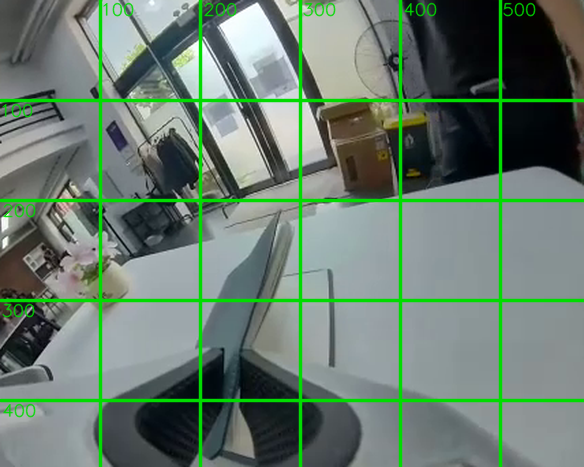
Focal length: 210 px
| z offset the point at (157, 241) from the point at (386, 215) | 2.63 metres |
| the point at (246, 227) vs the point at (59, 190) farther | the point at (59, 190) |
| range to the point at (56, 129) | 1.77 metres |
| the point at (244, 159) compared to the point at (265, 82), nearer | the point at (265, 82) |
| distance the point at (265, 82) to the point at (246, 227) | 1.84 metres |
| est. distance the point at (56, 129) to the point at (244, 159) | 3.26 metres |
